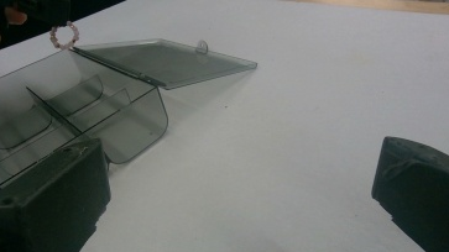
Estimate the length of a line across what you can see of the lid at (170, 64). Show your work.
Actual span: about 15.6 cm
Edge pixels: (106, 64), (256, 64)
Apparent span = 256 - 106 = 150 px
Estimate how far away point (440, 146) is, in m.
0.179
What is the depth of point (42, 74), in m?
0.298
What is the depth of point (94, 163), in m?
0.078
